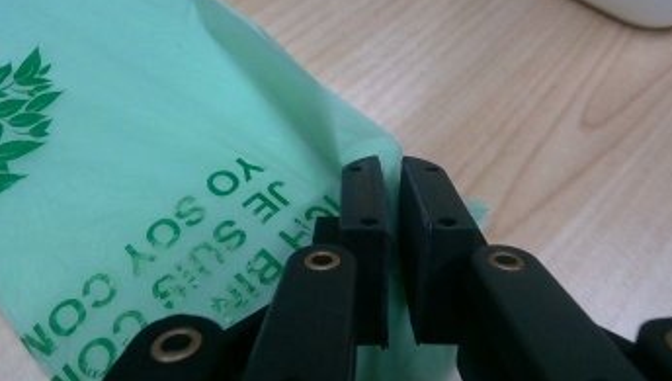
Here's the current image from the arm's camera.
Query: From the camera's point of view, which is nearer: point (260, 366) or point (641, 225)?
Result: point (260, 366)
Query: From the camera's point of view, which is nearer: point (659, 245) or point (473, 83)?
Result: point (659, 245)
Query: From the camera's point of view, which is nearer: the bag located at (129, 141) or point (405, 57)?
Result: the bag located at (129, 141)
Query: From the camera's point of view, which is nearer: point (40, 262) or point (387, 12)?
Result: point (40, 262)
